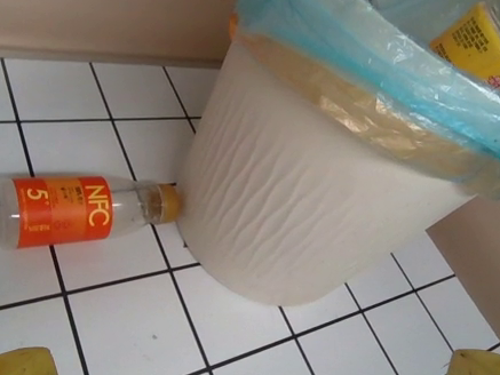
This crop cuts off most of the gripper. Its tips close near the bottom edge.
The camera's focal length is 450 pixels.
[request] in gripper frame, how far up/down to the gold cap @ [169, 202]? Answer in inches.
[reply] down by 4.7 inches
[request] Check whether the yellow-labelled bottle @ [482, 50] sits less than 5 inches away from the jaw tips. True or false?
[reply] false
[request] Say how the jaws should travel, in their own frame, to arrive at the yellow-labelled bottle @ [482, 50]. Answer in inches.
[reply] right by 5.9 inches, then up by 1.3 inches, then forward by 9.2 inches
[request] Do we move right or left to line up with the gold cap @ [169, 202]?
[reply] left
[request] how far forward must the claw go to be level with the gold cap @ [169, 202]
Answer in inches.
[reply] 12.7 inches
